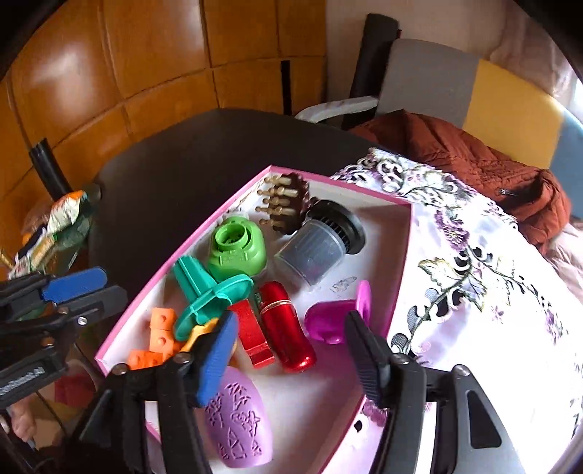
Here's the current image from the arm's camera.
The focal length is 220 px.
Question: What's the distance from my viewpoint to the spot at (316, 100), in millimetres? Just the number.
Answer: 1114

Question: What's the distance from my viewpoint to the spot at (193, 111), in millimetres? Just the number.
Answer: 722

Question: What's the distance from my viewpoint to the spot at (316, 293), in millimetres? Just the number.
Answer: 190

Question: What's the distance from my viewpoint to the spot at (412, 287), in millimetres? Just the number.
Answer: 189

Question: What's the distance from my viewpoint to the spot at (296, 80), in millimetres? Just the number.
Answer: 922

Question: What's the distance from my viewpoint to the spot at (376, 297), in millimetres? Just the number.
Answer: 182

